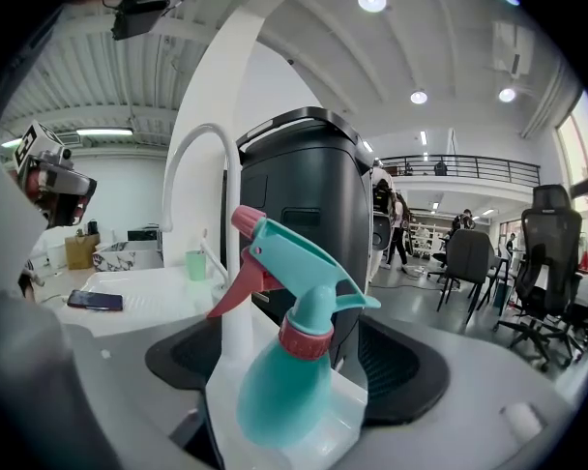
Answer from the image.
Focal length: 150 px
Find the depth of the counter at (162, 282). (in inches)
13.4

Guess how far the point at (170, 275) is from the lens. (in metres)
0.400

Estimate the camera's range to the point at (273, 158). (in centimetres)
48.4

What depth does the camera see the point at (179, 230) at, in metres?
0.488

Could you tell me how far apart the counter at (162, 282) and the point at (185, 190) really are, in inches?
14.0

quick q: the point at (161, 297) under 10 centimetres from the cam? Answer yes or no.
no

